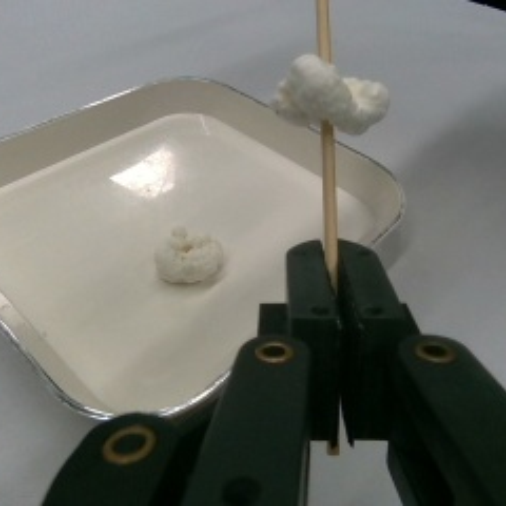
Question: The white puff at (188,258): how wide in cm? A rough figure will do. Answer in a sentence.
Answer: A gripper closing on the white puff at (188,258) needs an opening of about 2 centimetres.

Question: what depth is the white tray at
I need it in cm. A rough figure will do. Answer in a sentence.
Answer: Seen from the camera, the white tray lies at a depth of 19 centimetres.

